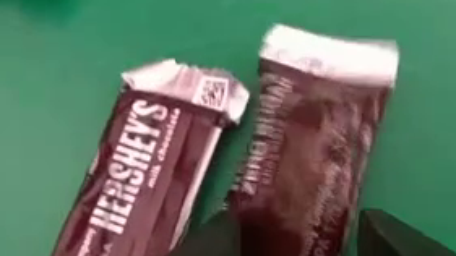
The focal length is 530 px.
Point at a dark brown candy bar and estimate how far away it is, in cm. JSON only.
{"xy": [326, 75], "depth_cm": 11.5}
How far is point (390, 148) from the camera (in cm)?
12.4
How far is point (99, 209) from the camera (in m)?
0.117
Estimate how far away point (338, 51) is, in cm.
11.7
